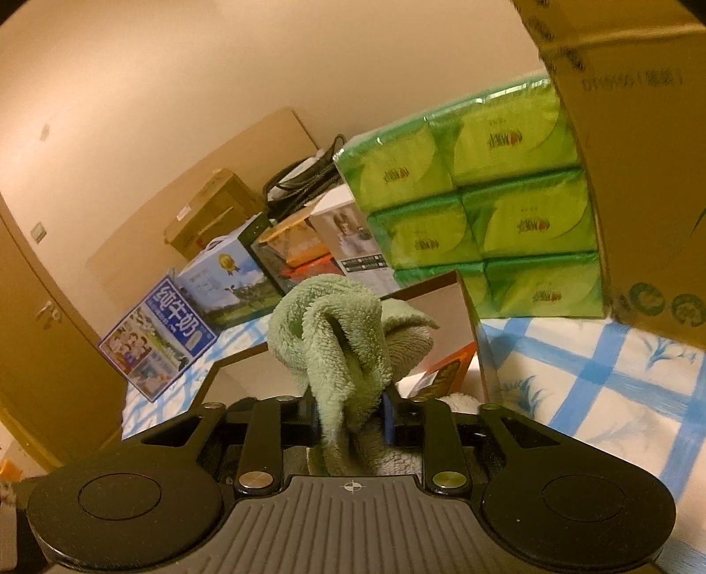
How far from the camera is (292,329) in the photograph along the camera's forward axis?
0.13 metres

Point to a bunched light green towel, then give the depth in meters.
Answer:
(335,336), 0.124 meters

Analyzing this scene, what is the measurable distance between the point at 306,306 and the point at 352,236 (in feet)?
1.20

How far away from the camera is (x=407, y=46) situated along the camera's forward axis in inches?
30.15

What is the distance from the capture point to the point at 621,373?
224 millimetres

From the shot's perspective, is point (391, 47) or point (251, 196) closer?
point (391, 47)

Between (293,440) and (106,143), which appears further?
(106,143)

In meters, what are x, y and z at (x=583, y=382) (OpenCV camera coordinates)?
(0.215, 0.072, 0.246)

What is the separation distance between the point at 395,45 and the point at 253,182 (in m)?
1.00

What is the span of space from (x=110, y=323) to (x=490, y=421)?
1.85 m

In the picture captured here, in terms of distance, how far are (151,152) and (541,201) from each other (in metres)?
1.70

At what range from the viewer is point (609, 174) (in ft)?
0.60

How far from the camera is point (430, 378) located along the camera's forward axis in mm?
339

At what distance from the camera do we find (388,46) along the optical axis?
81.4 centimetres

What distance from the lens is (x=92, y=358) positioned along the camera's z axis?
1.37 metres

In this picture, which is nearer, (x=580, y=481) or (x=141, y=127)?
(x=580, y=481)

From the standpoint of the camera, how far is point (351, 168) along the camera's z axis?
1.200 ft

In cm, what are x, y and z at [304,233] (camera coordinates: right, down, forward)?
(-8.9, -13.3, 59.8)
